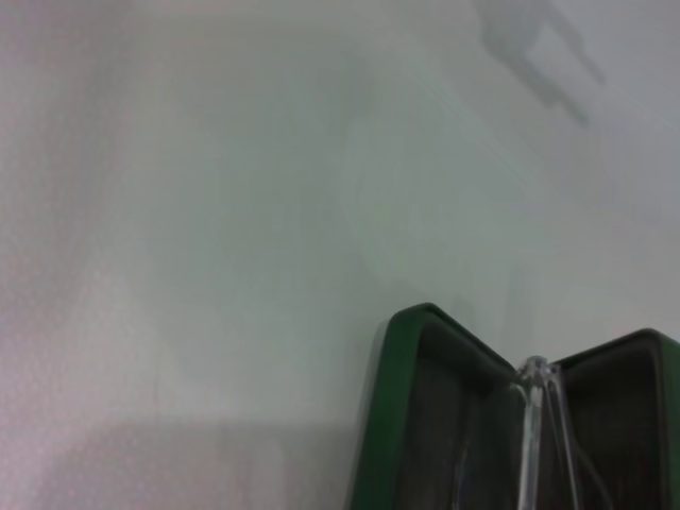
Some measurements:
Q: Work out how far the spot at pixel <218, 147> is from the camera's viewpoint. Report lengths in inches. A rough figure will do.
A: 9 inches.
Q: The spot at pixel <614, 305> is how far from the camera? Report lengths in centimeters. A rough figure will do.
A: 36 centimeters.
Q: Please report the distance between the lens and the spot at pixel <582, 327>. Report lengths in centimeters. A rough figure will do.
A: 33 centimeters.
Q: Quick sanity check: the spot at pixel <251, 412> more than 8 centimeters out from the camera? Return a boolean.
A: True
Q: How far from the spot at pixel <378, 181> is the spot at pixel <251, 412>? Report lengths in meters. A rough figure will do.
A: 0.12 meters.
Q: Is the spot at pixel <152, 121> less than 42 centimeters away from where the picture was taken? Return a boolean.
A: True
